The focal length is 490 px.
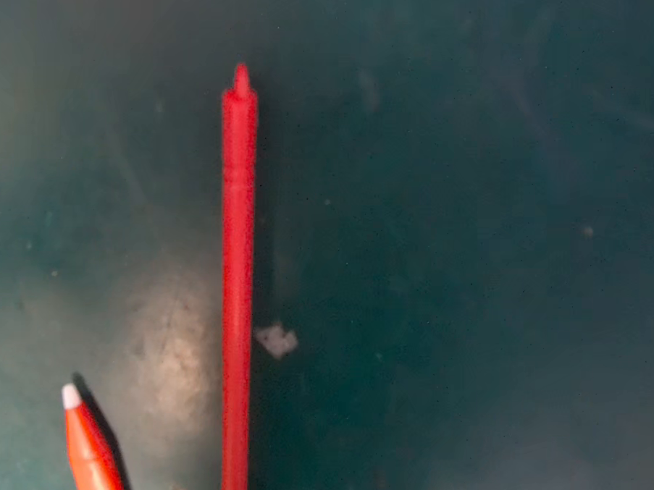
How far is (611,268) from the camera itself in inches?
3.18

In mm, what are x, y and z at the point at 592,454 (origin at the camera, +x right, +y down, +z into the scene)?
(41, 32, 87)

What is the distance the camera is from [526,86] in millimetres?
75

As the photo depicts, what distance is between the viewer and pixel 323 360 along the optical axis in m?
0.083

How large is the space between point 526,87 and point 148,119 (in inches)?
2.13

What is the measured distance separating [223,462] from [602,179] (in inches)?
2.83

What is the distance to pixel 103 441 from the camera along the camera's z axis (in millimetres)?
86

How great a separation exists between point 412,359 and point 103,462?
0.199 ft

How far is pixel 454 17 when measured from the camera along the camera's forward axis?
7.3cm

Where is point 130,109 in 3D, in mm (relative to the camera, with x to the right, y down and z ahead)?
(-32, -20, 75)

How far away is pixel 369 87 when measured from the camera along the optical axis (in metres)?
0.075

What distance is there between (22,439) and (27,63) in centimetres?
6.8

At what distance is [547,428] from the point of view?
0.283 feet

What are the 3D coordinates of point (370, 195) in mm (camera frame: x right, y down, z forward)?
(6, -7, 78)

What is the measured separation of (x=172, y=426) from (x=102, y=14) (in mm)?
67

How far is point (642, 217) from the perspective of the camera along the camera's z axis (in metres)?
0.079

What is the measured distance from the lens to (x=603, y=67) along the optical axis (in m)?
0.075

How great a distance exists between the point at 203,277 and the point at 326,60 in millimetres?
36
